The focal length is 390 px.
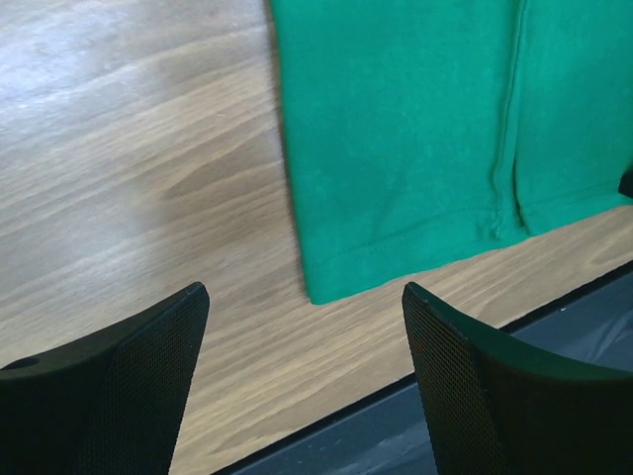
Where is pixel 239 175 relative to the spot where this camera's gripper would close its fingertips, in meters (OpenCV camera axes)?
(-0.032, -0.051, 0.036)

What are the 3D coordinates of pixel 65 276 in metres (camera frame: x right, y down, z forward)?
(-0.119, 0.016, 0.180)

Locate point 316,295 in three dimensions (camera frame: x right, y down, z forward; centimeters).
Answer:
(-0.1, 3.0, 21.7)

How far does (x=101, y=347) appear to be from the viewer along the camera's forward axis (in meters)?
0.09

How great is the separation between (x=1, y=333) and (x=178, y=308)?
4.93 inches

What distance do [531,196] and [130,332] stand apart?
9.23 inches

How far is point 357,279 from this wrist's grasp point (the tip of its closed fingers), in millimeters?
77

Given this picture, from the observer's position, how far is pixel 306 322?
0.23 metres

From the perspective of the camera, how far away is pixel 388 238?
21.8 cm

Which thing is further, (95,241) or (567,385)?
(95,241)

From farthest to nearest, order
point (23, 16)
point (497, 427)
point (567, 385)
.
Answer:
1. point (23, 16)
2. point (497, 427)
3. point (567, 385)

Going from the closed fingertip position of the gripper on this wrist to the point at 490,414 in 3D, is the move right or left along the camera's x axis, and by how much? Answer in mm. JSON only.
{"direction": "right", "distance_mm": 40}

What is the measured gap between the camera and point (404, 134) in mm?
200

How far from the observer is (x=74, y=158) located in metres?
0.16

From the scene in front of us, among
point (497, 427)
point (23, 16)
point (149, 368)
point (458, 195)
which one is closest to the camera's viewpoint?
point (497, 427)

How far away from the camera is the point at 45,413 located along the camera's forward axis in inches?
2.47

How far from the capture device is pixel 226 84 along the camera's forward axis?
0.17 m

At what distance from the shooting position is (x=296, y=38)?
16.4cm

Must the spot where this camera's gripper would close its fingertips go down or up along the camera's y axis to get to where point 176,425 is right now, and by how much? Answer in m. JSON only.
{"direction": "down", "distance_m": 0.038}

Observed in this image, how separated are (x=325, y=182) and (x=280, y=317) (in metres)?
0.08

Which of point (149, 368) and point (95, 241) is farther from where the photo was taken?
point (95, 241)

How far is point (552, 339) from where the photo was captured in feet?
0.99

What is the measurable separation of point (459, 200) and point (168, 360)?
0.18 metres

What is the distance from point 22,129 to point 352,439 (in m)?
0.27

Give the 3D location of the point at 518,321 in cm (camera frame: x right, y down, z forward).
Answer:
(14.8, 5.8, 28.5)

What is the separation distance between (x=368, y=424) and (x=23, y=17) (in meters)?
0.29

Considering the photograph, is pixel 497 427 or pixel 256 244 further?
pixel 256 244
